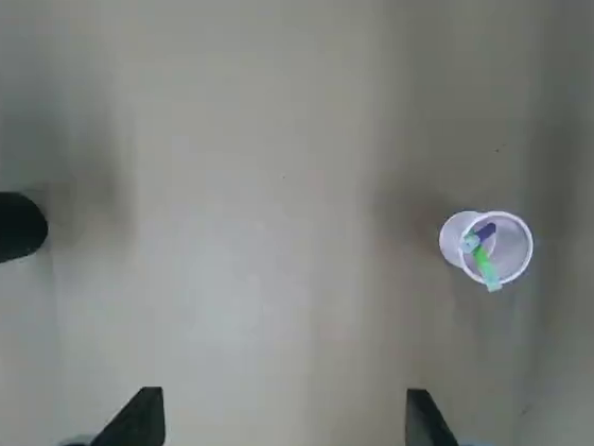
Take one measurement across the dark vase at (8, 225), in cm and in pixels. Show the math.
Actual size ≈ 9.3 cm
Edge pixels: (8, 192), (8, 260)
Apparent size = 260 - 192 = 68 px
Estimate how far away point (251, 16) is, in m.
0.545
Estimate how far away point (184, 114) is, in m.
0.568
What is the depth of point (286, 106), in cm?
56.4
